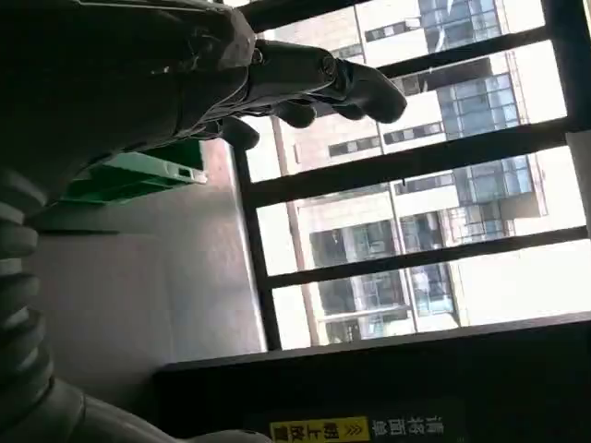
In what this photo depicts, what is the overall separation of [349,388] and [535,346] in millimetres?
156

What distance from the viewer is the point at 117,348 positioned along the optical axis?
14.39 inches

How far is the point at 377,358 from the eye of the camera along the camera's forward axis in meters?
0.34

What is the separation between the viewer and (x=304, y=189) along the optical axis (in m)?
2.78

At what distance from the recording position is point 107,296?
1.204ft

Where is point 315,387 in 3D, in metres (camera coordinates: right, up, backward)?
(0.018, -0.149, -0.354)

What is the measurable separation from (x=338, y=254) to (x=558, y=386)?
2474 mm

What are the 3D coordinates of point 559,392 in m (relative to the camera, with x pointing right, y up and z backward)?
(0.206, -0.134, -0.299)

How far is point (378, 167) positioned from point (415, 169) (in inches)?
9.44

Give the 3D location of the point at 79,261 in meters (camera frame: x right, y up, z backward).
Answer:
(-0.183, -0.034, -0.340)

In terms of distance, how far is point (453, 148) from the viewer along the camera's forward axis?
2456 mm

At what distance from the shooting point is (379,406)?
33.6 centimetres

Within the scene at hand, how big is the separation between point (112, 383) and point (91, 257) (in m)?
0.11

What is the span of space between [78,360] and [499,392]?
1.110ft

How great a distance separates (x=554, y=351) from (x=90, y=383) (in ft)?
1.22

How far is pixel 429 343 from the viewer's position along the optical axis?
0.33 metres

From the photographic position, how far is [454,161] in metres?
2.46

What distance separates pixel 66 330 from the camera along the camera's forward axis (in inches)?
12.28
